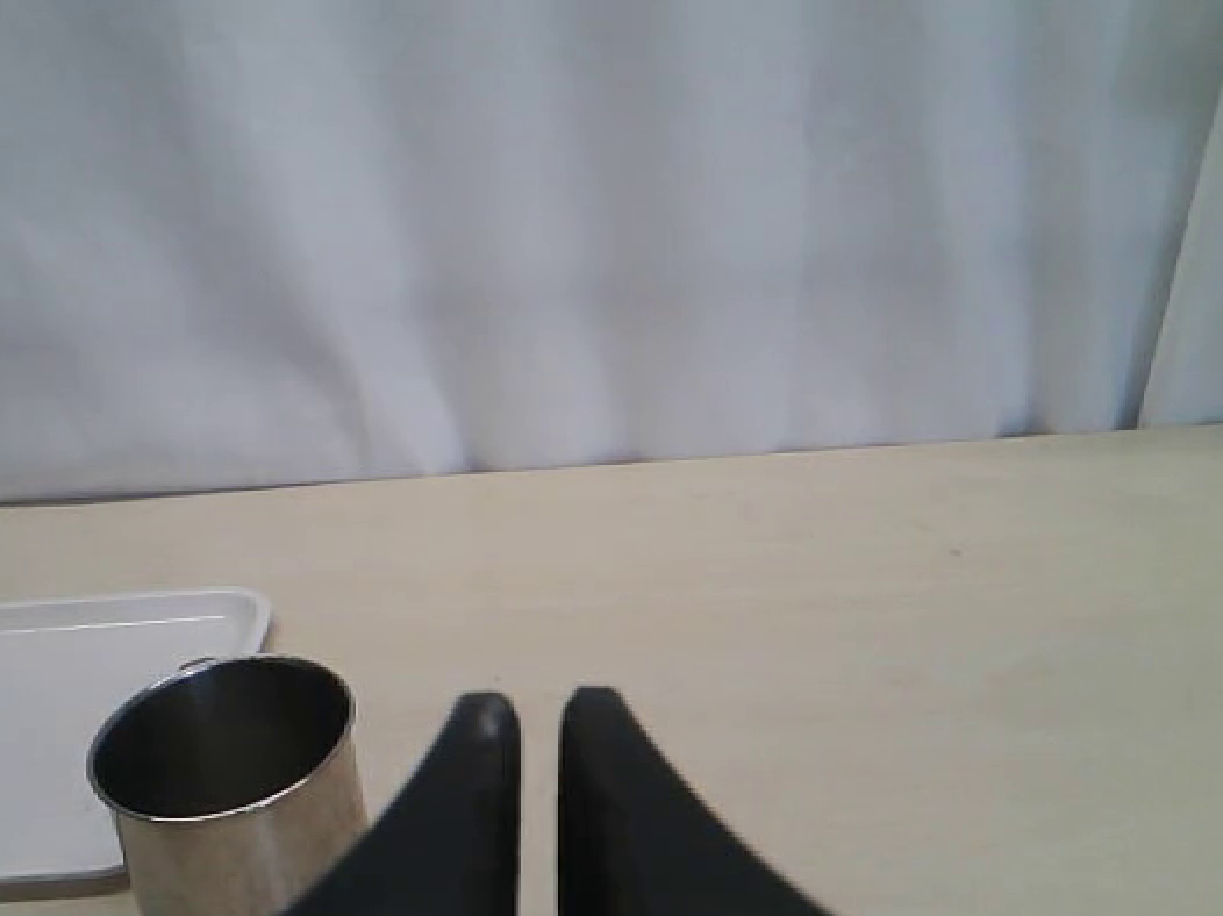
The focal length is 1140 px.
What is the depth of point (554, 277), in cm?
66.5
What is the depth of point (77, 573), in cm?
64.9
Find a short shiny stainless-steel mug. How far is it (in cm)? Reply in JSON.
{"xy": [226, 768], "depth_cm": 40.9}
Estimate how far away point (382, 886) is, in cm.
7.7
